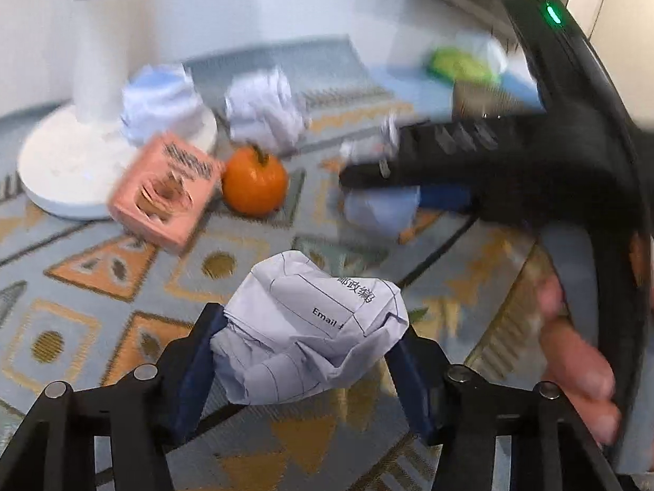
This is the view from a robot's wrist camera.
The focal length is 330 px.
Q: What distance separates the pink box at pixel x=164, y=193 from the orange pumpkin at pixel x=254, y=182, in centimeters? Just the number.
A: 4.3
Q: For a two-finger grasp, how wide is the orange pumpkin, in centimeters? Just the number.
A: 3.4
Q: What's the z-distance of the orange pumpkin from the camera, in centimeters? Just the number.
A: 15.4
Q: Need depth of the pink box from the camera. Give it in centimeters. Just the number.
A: 13.6
